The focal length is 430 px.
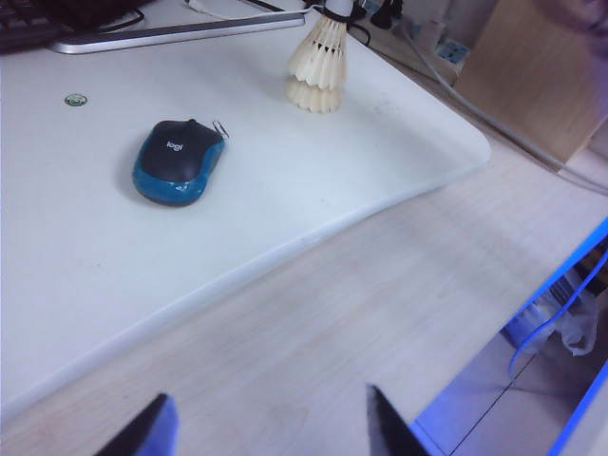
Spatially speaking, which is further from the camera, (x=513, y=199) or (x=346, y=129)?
(x=513, y=199)

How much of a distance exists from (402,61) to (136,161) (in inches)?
20.67

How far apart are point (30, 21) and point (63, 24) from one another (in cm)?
3.9

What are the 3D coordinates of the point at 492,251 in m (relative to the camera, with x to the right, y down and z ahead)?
(0.198, 0.024, 0.475)

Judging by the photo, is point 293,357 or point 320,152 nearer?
point 293,357

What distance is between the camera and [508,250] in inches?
19.00

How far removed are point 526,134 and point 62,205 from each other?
0.587 metres

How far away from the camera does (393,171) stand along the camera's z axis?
0.433m

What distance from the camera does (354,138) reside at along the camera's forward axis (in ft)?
1.490

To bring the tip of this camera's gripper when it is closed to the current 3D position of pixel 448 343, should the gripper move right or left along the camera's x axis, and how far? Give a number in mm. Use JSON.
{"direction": "right", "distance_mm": 131}

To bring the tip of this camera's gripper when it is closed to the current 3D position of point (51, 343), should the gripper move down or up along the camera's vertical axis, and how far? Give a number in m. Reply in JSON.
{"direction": "down", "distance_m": 0.029}

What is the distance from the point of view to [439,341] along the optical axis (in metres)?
0.383

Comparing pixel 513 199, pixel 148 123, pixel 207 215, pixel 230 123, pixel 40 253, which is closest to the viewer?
pixel 40 253

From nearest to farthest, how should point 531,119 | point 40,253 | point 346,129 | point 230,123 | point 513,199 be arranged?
point 40,253 < point 230,123 < point 346,129 < point 513,199 < point 531,119

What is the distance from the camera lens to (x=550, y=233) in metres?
0.519

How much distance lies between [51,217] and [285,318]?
191 millimetres

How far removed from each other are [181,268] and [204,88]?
0.743 feet

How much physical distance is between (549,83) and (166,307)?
21.80 inches

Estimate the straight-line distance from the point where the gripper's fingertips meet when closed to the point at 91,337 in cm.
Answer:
20.7

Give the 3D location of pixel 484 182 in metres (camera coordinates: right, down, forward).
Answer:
(0.222, -0.059, 0.554)

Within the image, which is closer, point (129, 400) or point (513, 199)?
point (129, 400)

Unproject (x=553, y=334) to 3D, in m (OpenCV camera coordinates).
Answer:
(0.795, 0.349, 1.429)

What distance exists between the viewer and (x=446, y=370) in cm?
36.6

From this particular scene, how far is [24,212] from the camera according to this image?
304mm

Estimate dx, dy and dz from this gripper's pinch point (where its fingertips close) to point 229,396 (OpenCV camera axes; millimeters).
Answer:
(-50, 83, 216)

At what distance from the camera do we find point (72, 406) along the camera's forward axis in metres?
0.285

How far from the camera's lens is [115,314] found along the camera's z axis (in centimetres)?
27.2
